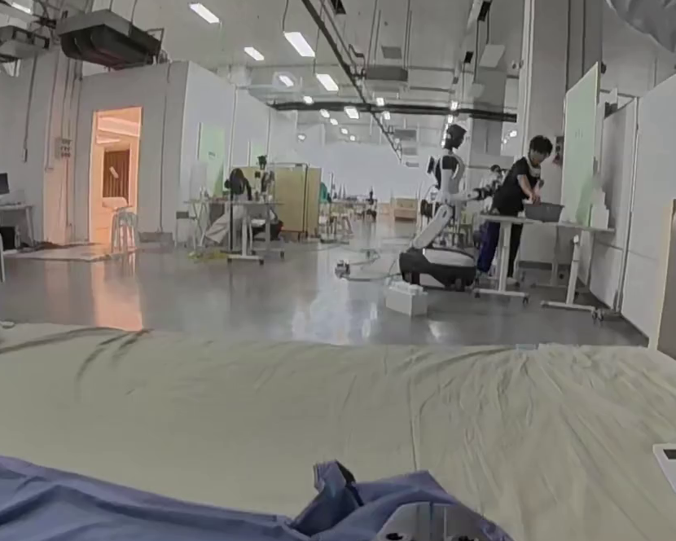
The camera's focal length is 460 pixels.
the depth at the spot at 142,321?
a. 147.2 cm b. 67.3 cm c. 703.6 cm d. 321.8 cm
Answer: d
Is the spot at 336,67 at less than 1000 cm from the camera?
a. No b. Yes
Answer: b
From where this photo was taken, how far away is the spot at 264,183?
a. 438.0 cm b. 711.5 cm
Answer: b
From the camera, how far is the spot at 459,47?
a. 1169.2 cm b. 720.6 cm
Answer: b
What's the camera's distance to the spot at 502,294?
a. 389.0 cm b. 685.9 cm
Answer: a
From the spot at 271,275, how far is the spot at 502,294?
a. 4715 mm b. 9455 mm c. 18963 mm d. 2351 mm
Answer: d
